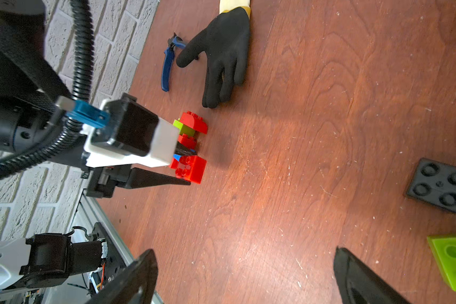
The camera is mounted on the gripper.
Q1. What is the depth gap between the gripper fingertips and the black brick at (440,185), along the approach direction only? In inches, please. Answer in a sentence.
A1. In the pointing direction, the distance still to close between the jaws and the black brick at (440,185) is 2.1 in.

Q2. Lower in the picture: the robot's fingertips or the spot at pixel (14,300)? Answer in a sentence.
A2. The spot at pixel (14,300) is lower in the picture.

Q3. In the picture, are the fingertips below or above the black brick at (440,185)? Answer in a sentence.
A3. The fingertips appear below the black brick at (440,185) in the picture.

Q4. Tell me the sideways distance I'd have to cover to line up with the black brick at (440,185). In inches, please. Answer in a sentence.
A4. The left-right offset of the black brick at (440,185) with respect to the end effector is 5.9 in right.

